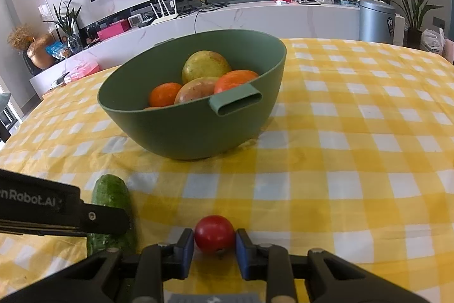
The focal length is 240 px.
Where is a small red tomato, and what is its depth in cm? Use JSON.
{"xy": [214, 233], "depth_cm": 13.9}
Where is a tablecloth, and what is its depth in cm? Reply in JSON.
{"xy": [360, 143], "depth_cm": 20.3}
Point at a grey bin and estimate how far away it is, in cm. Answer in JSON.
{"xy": [375, 21], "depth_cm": 92.5}
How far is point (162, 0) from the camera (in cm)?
142.3
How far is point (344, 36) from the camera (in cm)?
124.1
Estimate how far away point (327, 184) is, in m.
0.183
